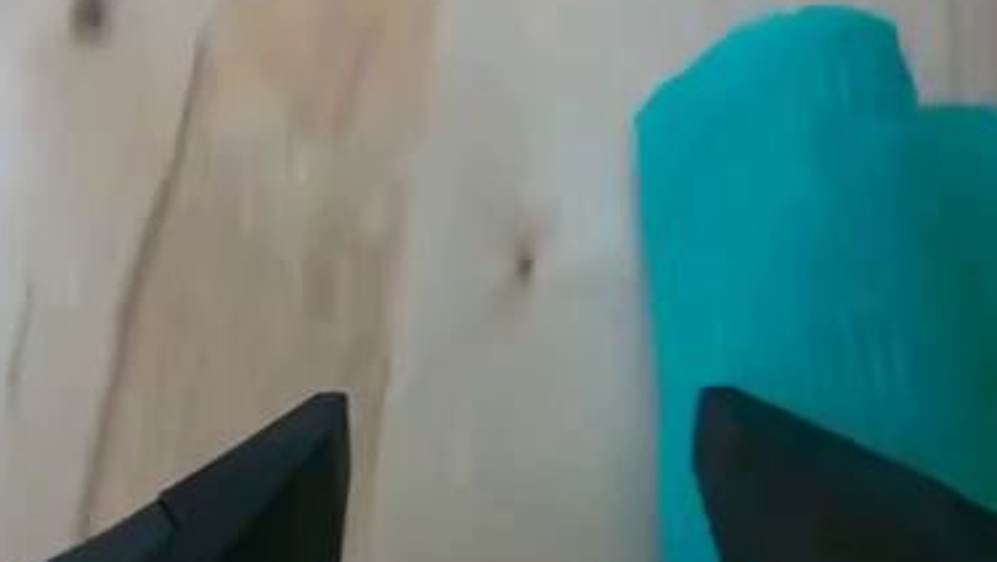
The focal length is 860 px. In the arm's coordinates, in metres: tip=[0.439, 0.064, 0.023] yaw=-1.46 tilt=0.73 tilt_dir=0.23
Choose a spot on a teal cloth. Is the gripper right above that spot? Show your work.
Teal cloth: pixel (974, 279)
Spot straight below the gripper: (519, 467)
Gap right in the picture ≈ 0.071 m
Gap up in the picture ≈ 0.025 m
Picture right, in the arm's axes = (cos(yaw), sin(yaw)) = (cos(-1.46), sin(-1.46)) = (0.111, -0.994)
Picture up, in the arm's axes = (-sin(yaw), cos(yaw)) = (0.994, 0.111)
Move = gap right · picture right + gap up · picture up = 0.071 · (0.111, -0.994) + 0.025 · (0.994, 0.111) = (0.033, -0.068) m
New position = tip + move = (0.439, 0.064) + (0.033, -0.068) = (0.472, -0.004) m
Distance to move = √(0.033² + (-0.068)²) = 0.076 m
Lined up (within 0.02 m)? 0.076 ≥ 0.02, so no
